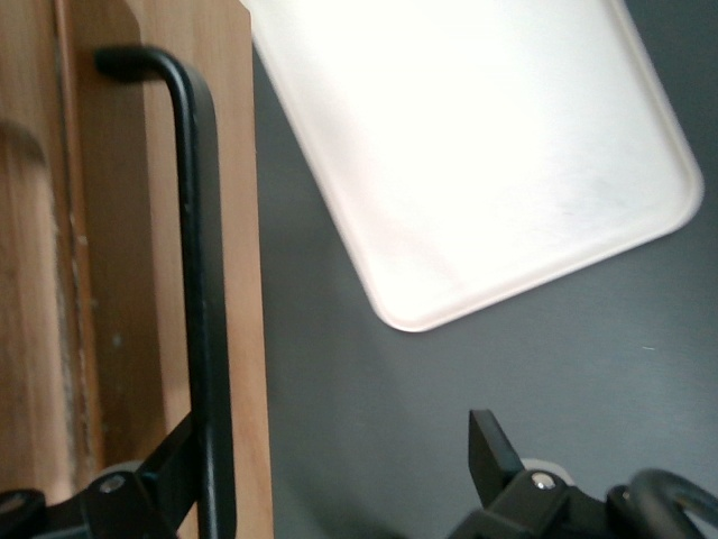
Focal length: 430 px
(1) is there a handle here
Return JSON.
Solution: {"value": true}
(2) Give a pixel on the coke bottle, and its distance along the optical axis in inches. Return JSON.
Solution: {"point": null, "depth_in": null}
